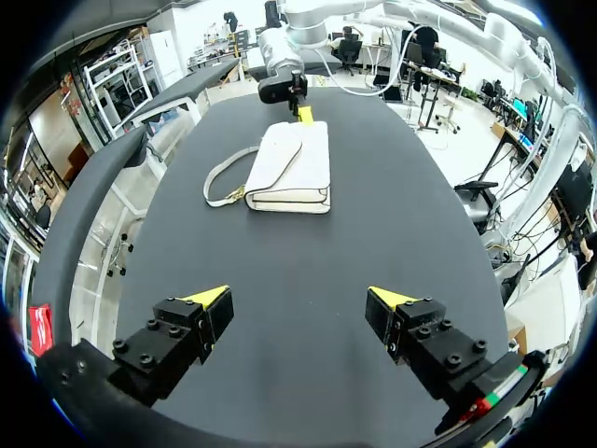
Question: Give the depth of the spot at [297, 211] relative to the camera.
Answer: It's about 317 mm away.

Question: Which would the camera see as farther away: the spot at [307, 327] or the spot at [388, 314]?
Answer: The spot at [307, 327] is farther.

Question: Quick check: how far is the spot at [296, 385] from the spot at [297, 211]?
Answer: Somewhere around 256 mm.

